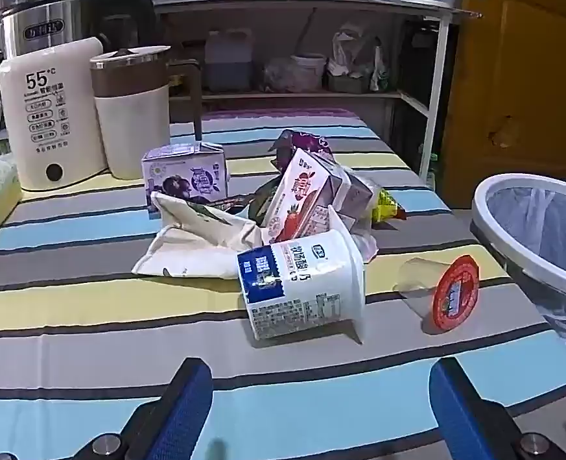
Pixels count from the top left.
Need depth of the cluttered shelf near (303, 0) from the camera. Answer in millimeters. Don't use digits.

nine hundred forty-four millimetres

which is nearer, the white thermos kettle near (53, 117) or the red milk carton near (299, 198)

the red milk carton

what depth is the red lid near (452, 292) at
Answer in millimeters. Don't use digits.

two hundred fifteen millimetres

Is the jug near (131, 107) out past 700 millimetres from the camera? (yes/no)

no

Need the camera-distance difference: the purple carton near (184, 175) minus the crumpled white bag near (199, 237). Answer in millimeters. Don't use digits.

forty-nine millimetres

